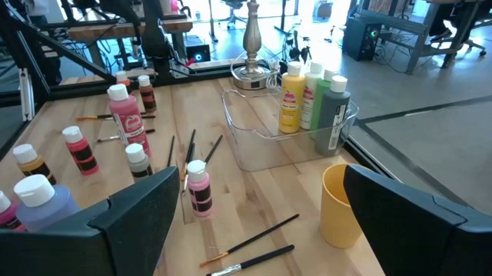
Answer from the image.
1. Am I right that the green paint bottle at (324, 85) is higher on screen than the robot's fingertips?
Yes.
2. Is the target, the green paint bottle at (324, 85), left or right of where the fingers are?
Right, no doubt.
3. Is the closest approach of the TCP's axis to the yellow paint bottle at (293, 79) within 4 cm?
no
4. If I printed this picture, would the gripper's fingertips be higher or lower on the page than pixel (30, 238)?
The gripper's fingertips are higher in the picture.
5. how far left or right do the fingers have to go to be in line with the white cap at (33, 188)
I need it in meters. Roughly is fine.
Probably 0.22 m left.
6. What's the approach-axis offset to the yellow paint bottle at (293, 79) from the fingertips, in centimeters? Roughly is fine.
About 43 cm, forward only.
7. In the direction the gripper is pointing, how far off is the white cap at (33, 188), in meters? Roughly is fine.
0.12 m more.
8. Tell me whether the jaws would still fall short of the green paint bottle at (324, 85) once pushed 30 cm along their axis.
yes
